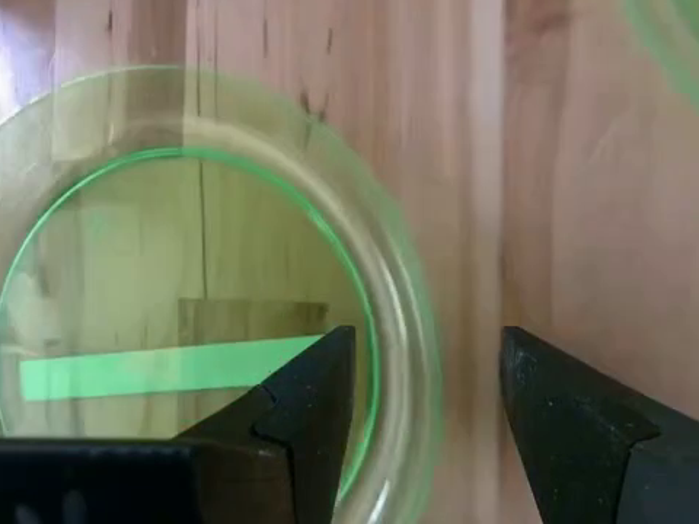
1. How far is pixel (207,318) from me, looking through this camera, in centimeters? Use a full sentence.
The camera depth at pixel (207,318) is 13.6 centimeters.
2. How far is pixel (511,133) from me, looking through this camera, in centimeters? Use a full sentence.
The camera depth at pixel (511,133) is 11.4 centimeters.
3. How far is pixel (654,114) from me, looking through this camera, in centimeters? Use a full sentence.
The camera depth at pixel (654,114) is 10.5 centimeters.
4. How far is pixel (176,286) from me, looking through this camera, in centimeters? Use a full sentence.
The camera depth at pixel (176,286) is 13.8 centimeters.
5. How far is pixel (115,303) from me, looking through this camera, in centimeters? Use a full sentence.
The camera depth at pixel (115,303) is 14.3 centimeters.
6. How far is pixel (96,76) from me, looking through this camera, in centimeters? Use a full sentence.
The camera depth at pixel (96,76) is 14.6 centimeters.
7. How far is pixel (570,401) from me, looking through this camera, in centimeters? Use a full sentence.
Pixel (570,401) has a depth from the camera of 6.9 centimeters.
8. Length of the straight line joining pixel (176,286) and pixel (654,114), in centimeters? Use a full sentence.
Pixel (176,286) and pixel (654,114) sit about 13.2 centimeters from each other.
